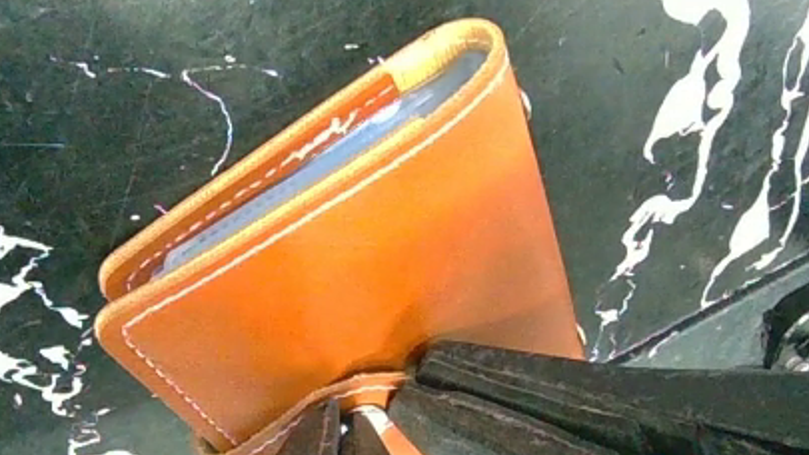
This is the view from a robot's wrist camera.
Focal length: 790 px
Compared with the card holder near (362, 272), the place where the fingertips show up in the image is lower.
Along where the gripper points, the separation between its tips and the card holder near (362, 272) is 0.3 in.
